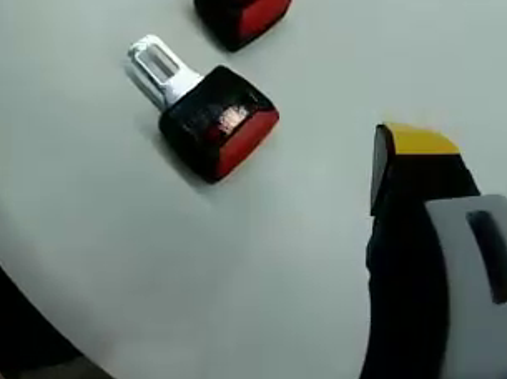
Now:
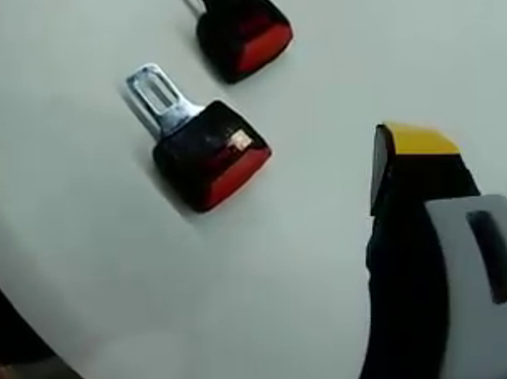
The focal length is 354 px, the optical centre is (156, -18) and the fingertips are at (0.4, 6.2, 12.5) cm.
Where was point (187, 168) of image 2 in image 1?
[194, 137]
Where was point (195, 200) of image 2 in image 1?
[204, 170]
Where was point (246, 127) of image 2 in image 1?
[251, 89]
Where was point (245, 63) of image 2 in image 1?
[245, 30]
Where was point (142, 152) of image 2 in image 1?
[147, 123]
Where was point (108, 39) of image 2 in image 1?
[106, 18]
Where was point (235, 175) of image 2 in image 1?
[243, 141]
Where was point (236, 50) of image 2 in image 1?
[235, 17]
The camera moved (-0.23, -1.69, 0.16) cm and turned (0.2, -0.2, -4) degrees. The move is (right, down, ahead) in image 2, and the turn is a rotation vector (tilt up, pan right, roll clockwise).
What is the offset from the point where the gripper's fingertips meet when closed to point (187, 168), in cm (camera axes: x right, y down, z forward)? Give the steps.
In image 1: (194, 137)
Lens distortion: too large to triangulate
Depth: about 15.8 cm
Right of the camera: about 1.6 cm
Down from the camera: about 9.2 cm
From the fingertips = (right, down, depth) - fingertips = (1.6, 9.2, 15.8) - (0.4, 6.2, 12.5) = (1.2, 3.0, 3.3) cm
Would closing now pinch that exact spot? no
